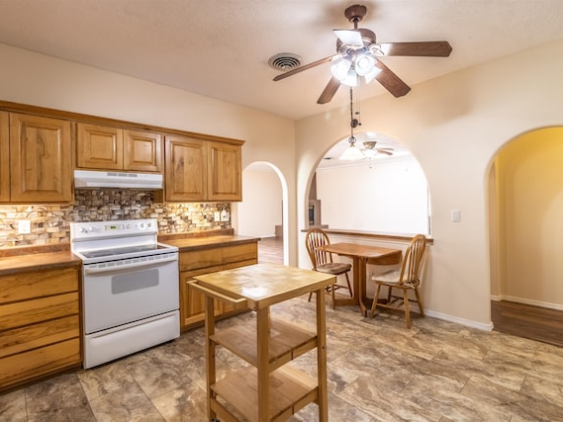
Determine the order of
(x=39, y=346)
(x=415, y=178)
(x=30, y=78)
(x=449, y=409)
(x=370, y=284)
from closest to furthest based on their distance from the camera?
(x=449, y=409), (x=39, y=346), (x=30, y=78), (x=370, y=284), (x=415, y=178)

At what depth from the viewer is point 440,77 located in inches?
128

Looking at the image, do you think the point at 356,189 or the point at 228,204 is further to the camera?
the point at 356,189

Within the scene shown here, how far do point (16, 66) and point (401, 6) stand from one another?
10.3ft

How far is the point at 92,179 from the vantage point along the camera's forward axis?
2.72 meters

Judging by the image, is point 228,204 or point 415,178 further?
point 415,178

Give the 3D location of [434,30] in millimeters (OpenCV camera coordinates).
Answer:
(1223, -1441, 2374)

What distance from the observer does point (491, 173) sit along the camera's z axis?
3.62m

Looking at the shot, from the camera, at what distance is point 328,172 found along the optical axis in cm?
1013

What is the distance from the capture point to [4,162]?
239 centimetres

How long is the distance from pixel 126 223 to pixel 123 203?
0.90 feet

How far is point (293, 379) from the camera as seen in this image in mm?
1833

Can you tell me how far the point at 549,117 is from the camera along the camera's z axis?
260 centimetres

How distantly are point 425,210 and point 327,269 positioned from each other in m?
5.40

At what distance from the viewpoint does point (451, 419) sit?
1800 millimetres

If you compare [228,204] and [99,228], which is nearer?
[99,228]

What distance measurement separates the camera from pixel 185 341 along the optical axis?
9.81 ft

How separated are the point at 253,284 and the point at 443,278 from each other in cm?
254

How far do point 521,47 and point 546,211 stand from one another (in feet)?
6.30

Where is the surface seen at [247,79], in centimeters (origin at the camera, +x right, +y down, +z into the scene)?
(-37, -145, 335)

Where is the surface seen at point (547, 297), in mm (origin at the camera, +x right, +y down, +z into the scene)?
(3157, 1032, 3490)

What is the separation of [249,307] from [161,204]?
8.02ft

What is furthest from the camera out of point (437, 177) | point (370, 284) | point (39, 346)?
point (370, 284)
